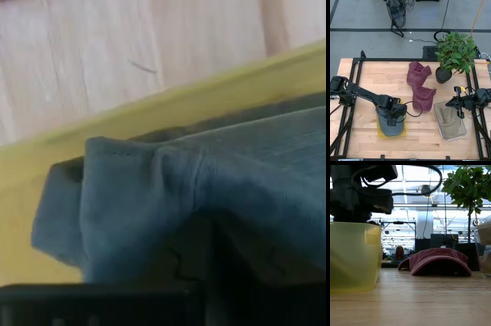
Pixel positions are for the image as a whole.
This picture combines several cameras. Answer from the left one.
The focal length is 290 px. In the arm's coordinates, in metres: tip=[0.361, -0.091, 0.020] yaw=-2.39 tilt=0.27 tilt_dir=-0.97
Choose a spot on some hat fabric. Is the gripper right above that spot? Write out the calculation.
Hat fabric: pixel (267, 181)
Going straight down, the gripper lands at: (198, 202)
Gap right in the picture: about 0.020 m
Gap up in the picture: about 0.014 m
Picture right, in the arm's axes = (cos(yaw), sin(yaw)) = (cos(-2.39), sin(-2.39)) = (-0.731, -0.683)
Picture up, in the arm's axes = (-sin(yaw), cos(yaw)) = (0.683, -0.731)
Move = gap right * picture right + gap up * picture up = 0.020 * (-0.731, -0.683) + 0.014 * (0.683, -0.731) = (-0.005, -0.024) m
Goal = tip + move = (0.361, -0.091) + (-0.005, -0.024) = (0.356, -0.115) m
Distance to move = sqrt((-0.005)^2 + (-0.024)^2) = 0.025 m
Lined up (within 0.02 m)? 0.025 >= 0.02, so no
